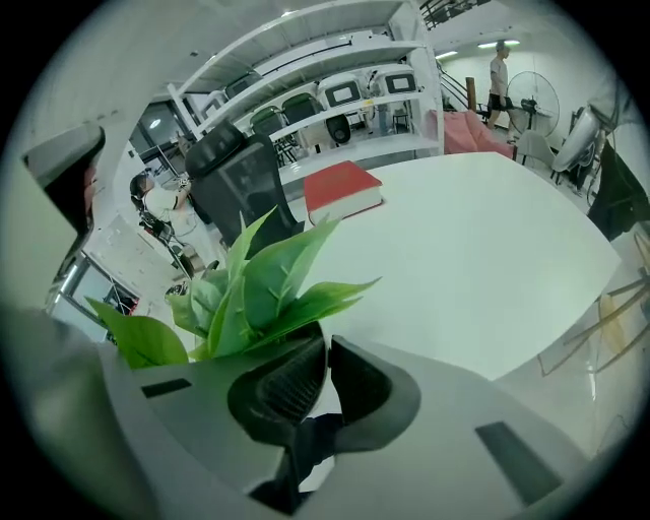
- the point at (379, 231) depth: 28 cm
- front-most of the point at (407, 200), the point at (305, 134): the point at (407, 200)
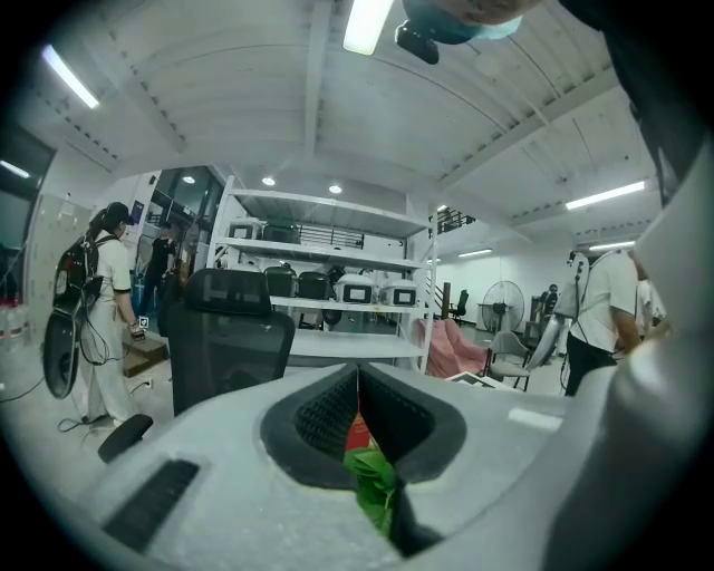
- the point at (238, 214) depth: 599 cm
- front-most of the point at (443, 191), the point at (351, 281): the point at (351, 281)
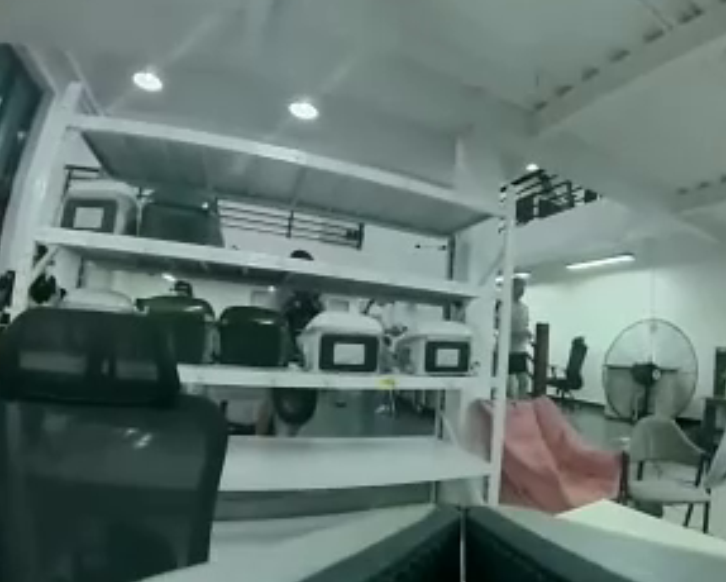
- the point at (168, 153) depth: 152 cm
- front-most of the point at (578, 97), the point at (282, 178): the point at (282, 178)
